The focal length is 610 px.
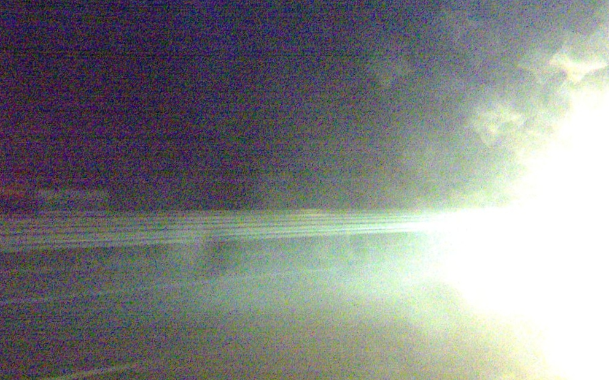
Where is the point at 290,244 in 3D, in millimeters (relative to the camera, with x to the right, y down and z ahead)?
(-401, 1447, 16599)

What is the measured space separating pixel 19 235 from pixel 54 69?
640 inches

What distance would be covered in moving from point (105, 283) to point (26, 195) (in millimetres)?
9950

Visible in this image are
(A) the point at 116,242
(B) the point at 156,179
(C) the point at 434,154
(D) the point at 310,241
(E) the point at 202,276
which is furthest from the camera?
(C) the point at 434,154

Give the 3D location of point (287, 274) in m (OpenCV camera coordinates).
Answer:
(-0.33, 1.48, 11.08)

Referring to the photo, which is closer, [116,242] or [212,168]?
[116,242]

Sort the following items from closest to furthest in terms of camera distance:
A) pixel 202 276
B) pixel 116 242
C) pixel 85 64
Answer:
pixel 202 276
pixel 116 242
pixel 85 64

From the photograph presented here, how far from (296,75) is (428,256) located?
14.9 m

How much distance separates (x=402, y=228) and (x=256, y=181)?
8.65 metres

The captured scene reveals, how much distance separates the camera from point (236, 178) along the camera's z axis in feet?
76.0

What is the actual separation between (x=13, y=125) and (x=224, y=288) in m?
25.4

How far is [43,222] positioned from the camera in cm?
1174

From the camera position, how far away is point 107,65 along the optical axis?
2569cm

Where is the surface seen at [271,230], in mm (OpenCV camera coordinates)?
(-870, 1031, 15839)

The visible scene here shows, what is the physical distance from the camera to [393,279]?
35.5 ft

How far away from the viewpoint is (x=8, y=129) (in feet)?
99.0

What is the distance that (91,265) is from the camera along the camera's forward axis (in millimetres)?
12374

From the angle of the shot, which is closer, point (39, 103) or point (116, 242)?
point (116, 242)

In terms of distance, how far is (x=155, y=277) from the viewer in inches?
412

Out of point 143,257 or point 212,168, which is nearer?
point 143,257

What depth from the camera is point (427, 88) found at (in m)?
38.9

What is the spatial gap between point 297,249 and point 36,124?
60.3ft

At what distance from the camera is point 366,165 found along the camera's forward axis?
3002 cm
